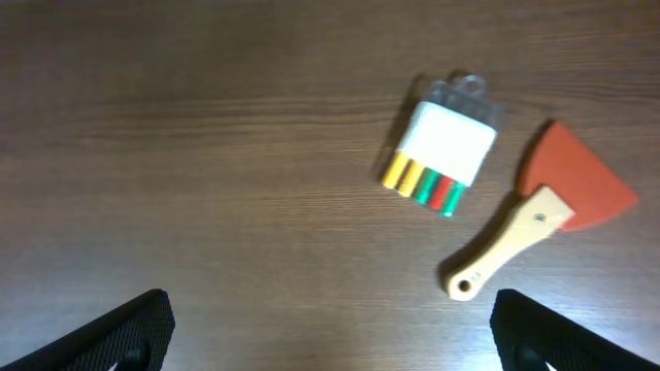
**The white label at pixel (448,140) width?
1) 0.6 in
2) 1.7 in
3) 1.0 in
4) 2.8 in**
4) 2.8 in

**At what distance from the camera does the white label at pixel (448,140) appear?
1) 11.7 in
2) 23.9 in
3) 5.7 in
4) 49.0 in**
1) 11.7 in

